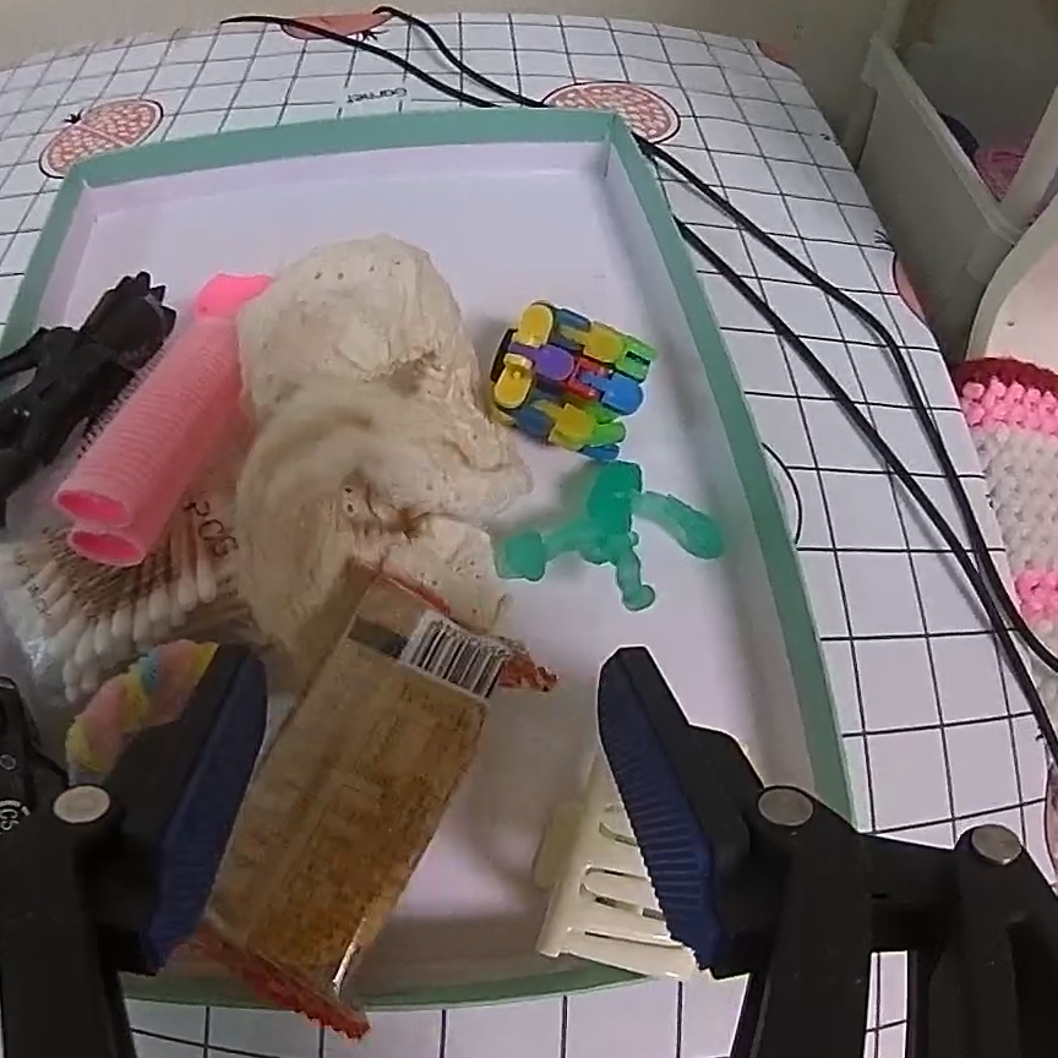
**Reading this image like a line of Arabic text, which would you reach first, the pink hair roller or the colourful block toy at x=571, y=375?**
the colourful block toy

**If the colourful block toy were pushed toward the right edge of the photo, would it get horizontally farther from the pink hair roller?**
yes

